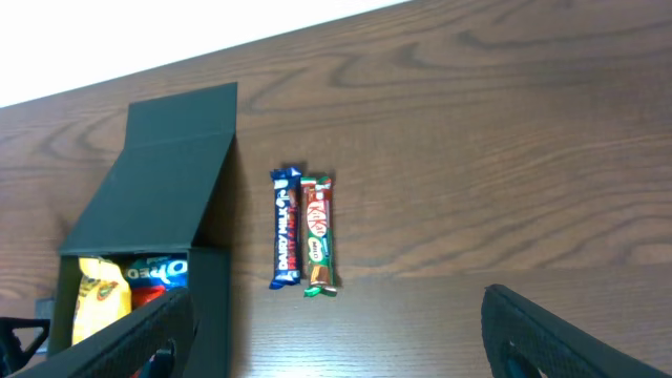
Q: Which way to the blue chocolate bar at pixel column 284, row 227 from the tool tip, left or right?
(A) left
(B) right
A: (A)
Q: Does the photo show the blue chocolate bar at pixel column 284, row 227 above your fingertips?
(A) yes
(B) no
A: (A)
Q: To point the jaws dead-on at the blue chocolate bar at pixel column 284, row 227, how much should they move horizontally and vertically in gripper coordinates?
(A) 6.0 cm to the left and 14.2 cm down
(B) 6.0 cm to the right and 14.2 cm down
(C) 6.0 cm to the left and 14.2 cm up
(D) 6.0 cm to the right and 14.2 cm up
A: (A)
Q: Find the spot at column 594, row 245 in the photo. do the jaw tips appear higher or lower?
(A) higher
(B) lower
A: (B)
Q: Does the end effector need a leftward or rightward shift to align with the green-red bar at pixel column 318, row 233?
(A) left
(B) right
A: (A)
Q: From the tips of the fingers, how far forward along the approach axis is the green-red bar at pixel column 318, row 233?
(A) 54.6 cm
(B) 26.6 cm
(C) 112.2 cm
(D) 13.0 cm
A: (B)
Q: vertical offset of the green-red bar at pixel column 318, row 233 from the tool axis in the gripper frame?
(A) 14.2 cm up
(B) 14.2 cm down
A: (B)
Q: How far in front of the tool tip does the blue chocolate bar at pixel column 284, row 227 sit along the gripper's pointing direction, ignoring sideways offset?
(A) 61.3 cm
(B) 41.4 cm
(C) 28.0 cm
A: (C)
